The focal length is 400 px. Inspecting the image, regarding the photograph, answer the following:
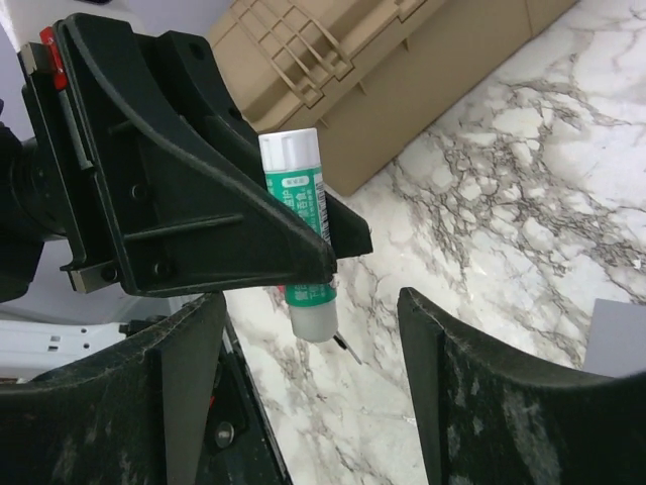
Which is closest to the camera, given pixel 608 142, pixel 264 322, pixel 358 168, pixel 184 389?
pixel 184 389

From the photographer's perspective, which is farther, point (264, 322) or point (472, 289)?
point (264, 322)

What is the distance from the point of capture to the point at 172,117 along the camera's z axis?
0.139m

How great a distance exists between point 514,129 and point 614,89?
100mm

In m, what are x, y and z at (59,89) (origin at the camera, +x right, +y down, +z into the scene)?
(-0.098, -0.057, 0.143)

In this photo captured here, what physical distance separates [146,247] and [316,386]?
1.173 feet

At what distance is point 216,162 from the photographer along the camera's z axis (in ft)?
0.439

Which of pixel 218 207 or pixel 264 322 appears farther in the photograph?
pixel 264 322

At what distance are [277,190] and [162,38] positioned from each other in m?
0.088

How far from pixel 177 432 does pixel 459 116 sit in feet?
1.656

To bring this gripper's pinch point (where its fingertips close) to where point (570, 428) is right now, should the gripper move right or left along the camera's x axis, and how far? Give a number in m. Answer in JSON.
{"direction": "right", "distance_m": 0.036}

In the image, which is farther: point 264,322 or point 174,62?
point 264,322

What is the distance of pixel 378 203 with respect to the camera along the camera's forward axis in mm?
523

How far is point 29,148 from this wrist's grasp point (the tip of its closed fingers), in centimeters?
15.4

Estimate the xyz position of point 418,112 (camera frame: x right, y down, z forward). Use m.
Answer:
(0.115, -0.165, 0.490)

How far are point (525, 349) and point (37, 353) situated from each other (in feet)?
1.552

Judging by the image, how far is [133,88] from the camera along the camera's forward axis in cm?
13.5

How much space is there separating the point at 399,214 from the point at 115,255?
15.12 inches

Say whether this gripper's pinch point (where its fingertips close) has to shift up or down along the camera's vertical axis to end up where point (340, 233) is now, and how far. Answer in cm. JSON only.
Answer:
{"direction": "up", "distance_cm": 2.4}

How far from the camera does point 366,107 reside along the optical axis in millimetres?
445

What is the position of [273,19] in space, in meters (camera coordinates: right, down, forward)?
(-0.056, -0.239, 0.416)

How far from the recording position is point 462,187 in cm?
46.2

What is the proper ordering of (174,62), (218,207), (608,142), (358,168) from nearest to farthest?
(218,207)
(174,62)
(608,142)
(358,168)

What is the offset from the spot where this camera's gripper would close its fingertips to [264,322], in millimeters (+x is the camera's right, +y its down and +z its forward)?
(-79, 87, 398)

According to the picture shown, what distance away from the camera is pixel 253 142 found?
15.6cm

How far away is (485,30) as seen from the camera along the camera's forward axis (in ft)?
1.452

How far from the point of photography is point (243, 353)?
0.546 m
